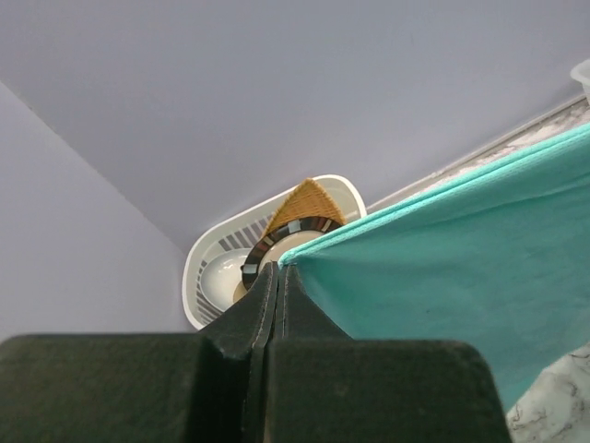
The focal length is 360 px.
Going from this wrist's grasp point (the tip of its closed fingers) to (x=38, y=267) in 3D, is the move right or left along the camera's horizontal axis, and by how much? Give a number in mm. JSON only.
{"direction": "left", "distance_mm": 327}

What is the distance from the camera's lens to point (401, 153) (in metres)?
0.845

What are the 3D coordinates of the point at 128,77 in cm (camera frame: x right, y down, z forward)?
(-29.8, -26.1, 63.2)

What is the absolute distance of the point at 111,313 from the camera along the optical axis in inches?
21.20

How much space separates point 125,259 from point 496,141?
86.3 centimetres

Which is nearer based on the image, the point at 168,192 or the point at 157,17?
the point at 157,17

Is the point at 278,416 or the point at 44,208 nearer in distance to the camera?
the point at 278,416

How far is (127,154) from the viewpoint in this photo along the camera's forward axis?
710mm

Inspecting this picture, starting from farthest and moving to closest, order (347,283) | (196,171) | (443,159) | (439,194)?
(443,159), (196,171), (347,283), (439,194)

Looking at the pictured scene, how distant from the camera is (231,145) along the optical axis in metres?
0.747

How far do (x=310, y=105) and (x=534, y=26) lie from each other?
489mm

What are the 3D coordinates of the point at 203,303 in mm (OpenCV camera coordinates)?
(-198, 162, 757)

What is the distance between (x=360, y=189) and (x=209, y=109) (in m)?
0.399

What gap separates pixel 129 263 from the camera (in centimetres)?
64.7

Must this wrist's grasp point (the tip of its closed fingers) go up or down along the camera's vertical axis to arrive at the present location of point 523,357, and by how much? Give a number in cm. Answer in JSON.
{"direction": "down", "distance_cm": 6.5}

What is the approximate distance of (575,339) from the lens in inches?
8.70

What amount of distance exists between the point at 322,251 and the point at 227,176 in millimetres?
675

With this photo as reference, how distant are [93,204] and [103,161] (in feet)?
0.371

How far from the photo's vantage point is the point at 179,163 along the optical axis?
2.446ft

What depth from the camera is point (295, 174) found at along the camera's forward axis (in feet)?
2.688

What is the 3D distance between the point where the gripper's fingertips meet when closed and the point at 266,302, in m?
0.049

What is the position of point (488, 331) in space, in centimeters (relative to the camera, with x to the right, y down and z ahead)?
(11.7, 6.5, 22.0)

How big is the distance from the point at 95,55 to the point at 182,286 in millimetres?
447

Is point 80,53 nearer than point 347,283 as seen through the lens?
No

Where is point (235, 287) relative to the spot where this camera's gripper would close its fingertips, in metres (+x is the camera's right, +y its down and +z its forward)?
(-0.130, 0.117, 0.647)

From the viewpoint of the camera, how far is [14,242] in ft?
1.461

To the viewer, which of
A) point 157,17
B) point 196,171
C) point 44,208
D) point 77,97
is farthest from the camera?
point 196,171
